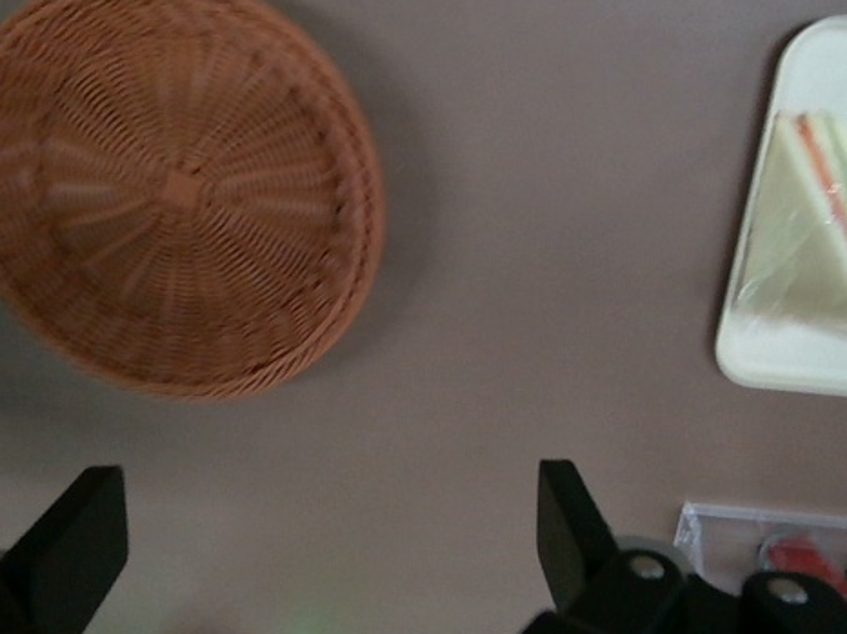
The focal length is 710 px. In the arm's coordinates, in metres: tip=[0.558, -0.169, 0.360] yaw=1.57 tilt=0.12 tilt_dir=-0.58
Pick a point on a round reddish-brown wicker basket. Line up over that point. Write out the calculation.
Round reddish-brown wicker basket: at (168, 197)
Where the gripper would land: (443, 174)
Gap right in the picture ≈ -0.197 m
Gap up in the picture ≈ -0.014 m
Picture right, in the arm's axes = (cos(yaw), sin(yaw)) = (cos(1.57), sin(1.57)) = (0.001, 1.000)
Picture up, in the arm's axes = (-sin(yaw), cos(yaw)) = (-1.000, 0.001)
Move = gap right × picture right + gap up × picture up = -0.197 × (0.001, 1.000) + (-0.014) × (-1.000, 0.001) = (0.014, -0.197) m
Goal = tip + move = (0.558, -0.169) + (0.014, -0.197) = (0.572, -0.366) m
Distance to move = √(0.014² + (-0.197)²) = 0.197 m
Already lined up (within 0.02 m)? 0.197 ≥ 0.02, so no
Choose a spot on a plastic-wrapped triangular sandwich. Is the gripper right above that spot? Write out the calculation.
Plastic-wrapped triangular sandwich: at (818, 260)
Where the gripper would land: (443, 174)
Gap right in the picture ≈ 0.269 m
Gap up in the picture ≈ -0.063 m
Picture right, in the arm's axes = (cos(yaw), sin(yaw)) = (cos(1.57), sin(1.57)) = (0.001, 1.000)
Picture up, in the arm's axes = (-sin(yaw), cos(yaw)) = (-1.000, 0.001)
Move = gap right × picture right + gap up × picture up = 0.269 × (0.001, 1.000) + (-0.063) × (-1.000, 0.001) = (0.063, 0.269) m
Goal = tip + move = (0.558, -0.169) + (0.063, 0.269) = (0.621, 0.100) m
Distance to move = √(0.063² + 0.269²) = 0.276 m
Lined up (within 0.02 m)? 0.276 ≥ 0.02, so no
